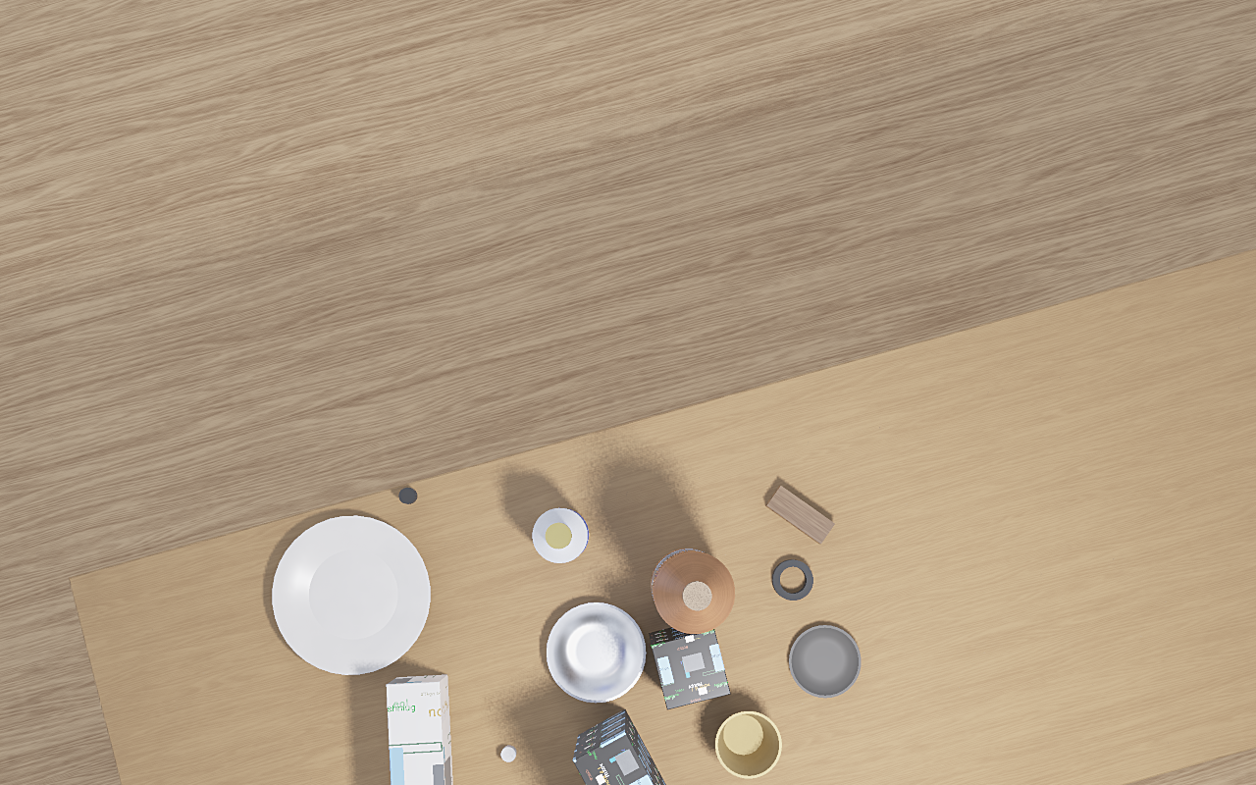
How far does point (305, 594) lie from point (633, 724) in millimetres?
424

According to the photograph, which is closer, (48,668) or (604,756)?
(604,756)

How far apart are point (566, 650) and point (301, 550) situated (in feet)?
1.11

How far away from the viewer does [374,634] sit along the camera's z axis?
83.49 inches

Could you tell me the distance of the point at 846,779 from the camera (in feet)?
6.93

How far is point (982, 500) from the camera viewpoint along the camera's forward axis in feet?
7.01

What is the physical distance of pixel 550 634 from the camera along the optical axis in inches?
82.65

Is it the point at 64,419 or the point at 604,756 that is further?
the point at 64,419

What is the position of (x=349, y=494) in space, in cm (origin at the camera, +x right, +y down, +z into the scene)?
(-48.6, 17.7, 308.1)

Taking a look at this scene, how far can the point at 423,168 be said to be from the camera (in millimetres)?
3122

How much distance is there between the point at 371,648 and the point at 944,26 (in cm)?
165.4

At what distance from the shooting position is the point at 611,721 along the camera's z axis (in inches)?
81.09

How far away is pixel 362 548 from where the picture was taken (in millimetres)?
2127

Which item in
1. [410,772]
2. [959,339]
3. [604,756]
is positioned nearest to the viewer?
[604,756]

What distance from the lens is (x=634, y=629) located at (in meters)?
2.11

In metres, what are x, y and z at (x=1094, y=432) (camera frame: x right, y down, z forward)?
(0.567, 0.048, 2.143)

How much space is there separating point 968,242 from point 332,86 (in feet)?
3.81

